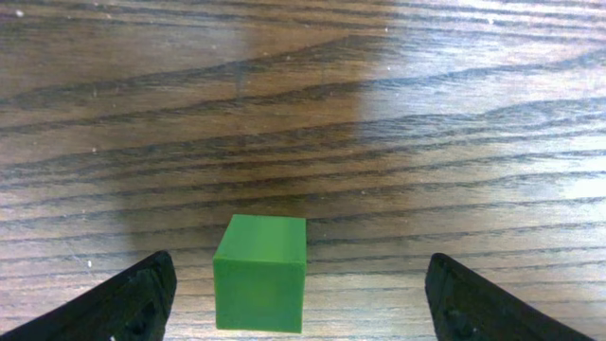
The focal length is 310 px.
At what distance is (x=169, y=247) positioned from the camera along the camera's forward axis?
0.371 ft

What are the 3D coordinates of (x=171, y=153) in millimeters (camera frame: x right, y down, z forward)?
(-42, -7, 101)

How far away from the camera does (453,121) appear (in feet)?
0.32

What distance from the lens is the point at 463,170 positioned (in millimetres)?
103

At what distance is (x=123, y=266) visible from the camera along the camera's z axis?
0.380ft

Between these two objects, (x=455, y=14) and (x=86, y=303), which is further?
(x=455, y=14)

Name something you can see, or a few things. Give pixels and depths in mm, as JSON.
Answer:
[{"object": "green cube", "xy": [259, 273], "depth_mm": 85}]

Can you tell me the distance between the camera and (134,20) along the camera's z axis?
3.47 inches

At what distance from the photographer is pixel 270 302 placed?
0.09 metres

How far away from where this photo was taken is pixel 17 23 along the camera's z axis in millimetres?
88

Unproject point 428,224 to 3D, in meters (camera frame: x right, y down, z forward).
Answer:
(0.045, 0.018, 0.109)

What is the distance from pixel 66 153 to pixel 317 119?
0.08m

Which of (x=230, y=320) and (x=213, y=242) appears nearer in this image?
(x=230, y=320)

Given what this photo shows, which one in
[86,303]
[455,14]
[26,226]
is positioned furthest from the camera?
[26,226]

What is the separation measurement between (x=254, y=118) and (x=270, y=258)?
1.68 inches

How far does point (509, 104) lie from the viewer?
9.5 cm

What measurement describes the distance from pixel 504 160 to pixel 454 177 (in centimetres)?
1.7
